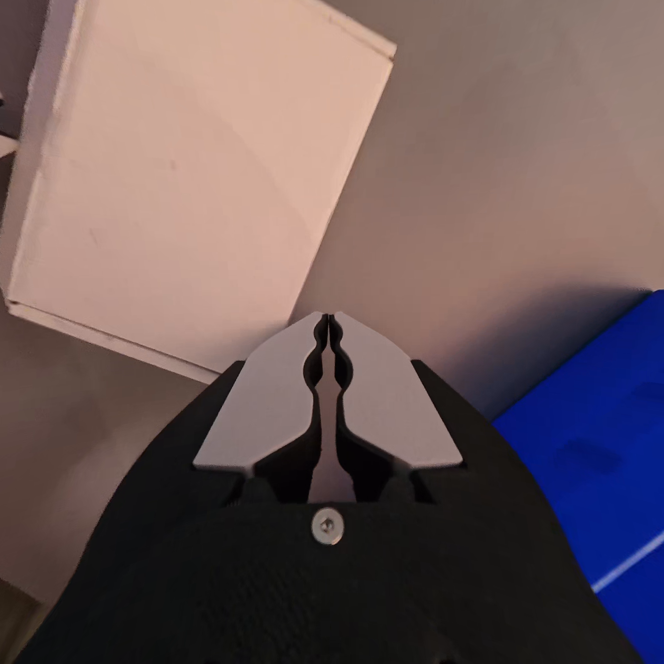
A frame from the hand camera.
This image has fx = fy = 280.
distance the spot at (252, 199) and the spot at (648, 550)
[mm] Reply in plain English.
A straight line from the spot at (252, 199) to the spot at (648, 550) would be 197 millimetres long.
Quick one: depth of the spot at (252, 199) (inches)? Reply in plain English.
The camera is separated from the spot at (252, 199) by 4.4 inches.
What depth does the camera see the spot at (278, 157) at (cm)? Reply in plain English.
The z-distance from the camera to the spot at (278, 157) is 11.1 centimetres.
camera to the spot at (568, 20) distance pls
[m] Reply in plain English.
The z-distance from the camera to the spot at (568, 20) is 0.162 metres.
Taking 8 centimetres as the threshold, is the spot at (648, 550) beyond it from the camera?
yes
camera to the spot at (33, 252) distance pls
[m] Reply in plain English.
The spot at (33, 252) lies at roughly 0.106 metres from the camera.
